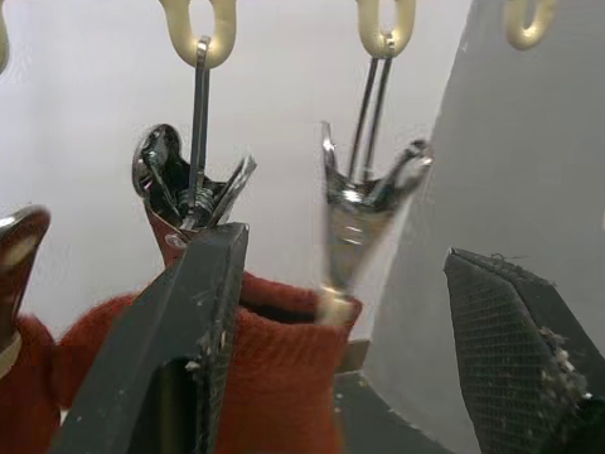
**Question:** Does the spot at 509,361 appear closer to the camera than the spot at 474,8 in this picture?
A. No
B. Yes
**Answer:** B

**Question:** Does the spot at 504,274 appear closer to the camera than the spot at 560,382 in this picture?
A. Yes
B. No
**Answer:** B

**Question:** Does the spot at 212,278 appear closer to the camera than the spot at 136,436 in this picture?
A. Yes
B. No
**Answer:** B

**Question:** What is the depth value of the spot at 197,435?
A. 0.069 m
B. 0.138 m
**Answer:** A

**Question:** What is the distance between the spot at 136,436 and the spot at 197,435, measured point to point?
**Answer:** 0.013 m

